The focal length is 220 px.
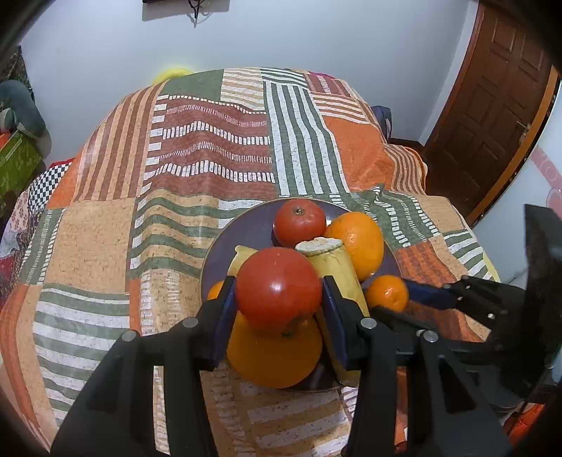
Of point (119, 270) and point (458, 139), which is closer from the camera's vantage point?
point (119, 270)

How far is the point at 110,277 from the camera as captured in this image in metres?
0.170

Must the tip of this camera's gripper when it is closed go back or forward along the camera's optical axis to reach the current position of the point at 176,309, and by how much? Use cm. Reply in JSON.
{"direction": "forward", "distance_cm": 2.0}

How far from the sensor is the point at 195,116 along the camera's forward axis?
265 millimetres

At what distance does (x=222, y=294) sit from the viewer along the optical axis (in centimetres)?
9.7

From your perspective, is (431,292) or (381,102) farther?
(381,102)

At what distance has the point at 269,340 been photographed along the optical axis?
116 millimetres

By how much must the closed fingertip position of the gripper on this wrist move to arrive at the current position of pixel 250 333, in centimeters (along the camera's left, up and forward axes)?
(1.8, -2.9, -1.3)

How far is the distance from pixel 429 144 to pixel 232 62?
1.884 m

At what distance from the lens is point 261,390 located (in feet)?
0.431

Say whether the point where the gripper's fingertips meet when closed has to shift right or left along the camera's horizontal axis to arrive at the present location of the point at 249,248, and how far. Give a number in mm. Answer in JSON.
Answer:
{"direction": "left", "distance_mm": 28}

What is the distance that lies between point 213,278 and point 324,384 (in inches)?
5.03

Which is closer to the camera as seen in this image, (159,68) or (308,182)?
(308,182)

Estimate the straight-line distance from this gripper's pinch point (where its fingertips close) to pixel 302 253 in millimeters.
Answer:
23

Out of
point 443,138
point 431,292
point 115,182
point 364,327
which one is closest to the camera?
point 364,327

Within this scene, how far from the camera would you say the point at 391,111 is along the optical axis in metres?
1.389

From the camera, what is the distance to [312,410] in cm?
12.4

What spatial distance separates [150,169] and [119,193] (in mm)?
53

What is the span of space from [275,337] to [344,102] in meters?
0.481

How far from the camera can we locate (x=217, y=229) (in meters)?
0.227

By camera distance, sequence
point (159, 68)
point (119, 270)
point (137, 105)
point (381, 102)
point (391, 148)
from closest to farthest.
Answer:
1. point (119, 270)
2. point (137, 105)
3. point (391, 148)
4. point (159, 68)
5. point (381, 102)

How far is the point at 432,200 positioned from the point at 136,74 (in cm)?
126.1

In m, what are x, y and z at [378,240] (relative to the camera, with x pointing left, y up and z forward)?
(-0.086, -0.012, 0.179)

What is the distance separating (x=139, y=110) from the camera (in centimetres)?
25.4

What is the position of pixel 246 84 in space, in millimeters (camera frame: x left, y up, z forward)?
(70, 283, 360)

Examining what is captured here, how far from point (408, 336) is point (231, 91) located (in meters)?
0.425

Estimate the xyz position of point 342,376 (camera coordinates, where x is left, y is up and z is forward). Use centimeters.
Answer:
(-4.2, -10.4, 11.9)
